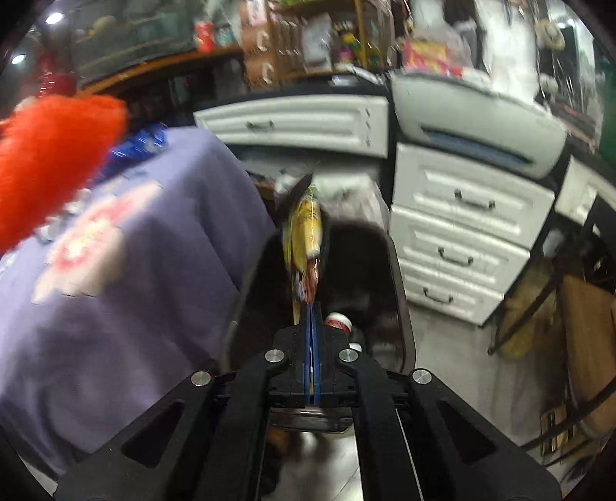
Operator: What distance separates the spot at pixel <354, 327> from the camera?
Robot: About 52.5 cm.
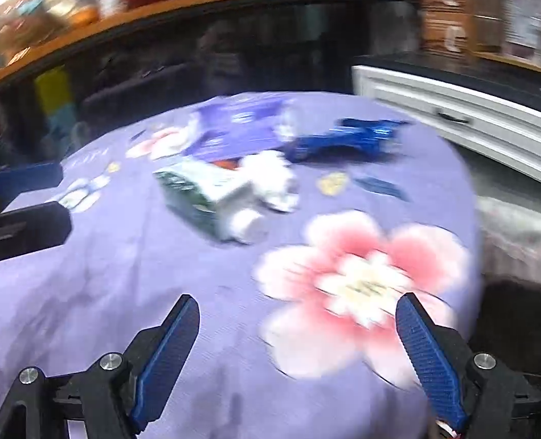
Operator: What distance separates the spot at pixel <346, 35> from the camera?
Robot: About 131.1 cm.
